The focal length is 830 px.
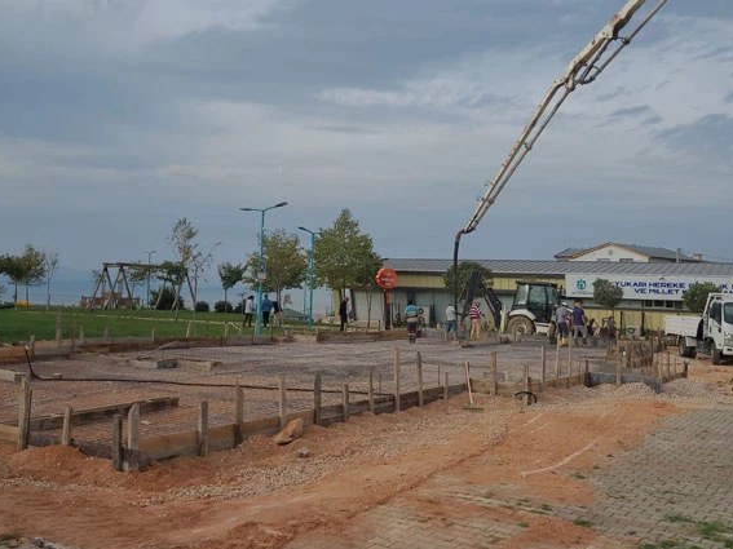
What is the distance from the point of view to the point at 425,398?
1361cm

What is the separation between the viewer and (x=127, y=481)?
823 cm

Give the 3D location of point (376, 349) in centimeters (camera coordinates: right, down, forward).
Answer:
(32, 227, 2503)

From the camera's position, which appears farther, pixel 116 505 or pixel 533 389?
pixel 533 389

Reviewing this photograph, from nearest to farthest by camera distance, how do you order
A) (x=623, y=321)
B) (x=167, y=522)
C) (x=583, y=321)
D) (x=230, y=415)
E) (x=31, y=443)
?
(x=167, y=522)
(x=31, y=443)
(x=230, y=415)
(x=583, y=321)
(x=623, y=321)

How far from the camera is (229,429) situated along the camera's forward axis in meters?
9.72

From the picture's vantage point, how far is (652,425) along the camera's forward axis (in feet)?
39.8

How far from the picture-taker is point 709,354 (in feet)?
84.4

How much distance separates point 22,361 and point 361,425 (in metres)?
9.40

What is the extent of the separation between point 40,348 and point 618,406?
1258 centimetres

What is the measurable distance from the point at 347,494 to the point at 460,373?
10392mm

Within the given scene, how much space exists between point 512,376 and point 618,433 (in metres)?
4.68

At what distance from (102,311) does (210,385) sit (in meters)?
31.3

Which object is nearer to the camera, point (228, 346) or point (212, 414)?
point (212, 414)

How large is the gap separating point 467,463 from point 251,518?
3053 millimetres

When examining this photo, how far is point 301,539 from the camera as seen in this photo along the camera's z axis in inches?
251

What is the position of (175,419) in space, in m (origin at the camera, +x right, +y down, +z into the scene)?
(-2.58, 1.96, 11.38)

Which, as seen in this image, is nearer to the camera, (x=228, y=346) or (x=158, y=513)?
(x=158, y=513)

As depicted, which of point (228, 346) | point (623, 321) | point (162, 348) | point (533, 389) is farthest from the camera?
point (623, 321)

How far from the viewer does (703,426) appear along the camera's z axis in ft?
40.2

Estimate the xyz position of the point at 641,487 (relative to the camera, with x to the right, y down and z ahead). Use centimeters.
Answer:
(282, 218, 831)

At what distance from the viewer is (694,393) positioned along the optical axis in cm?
1723

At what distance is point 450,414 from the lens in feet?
43.4
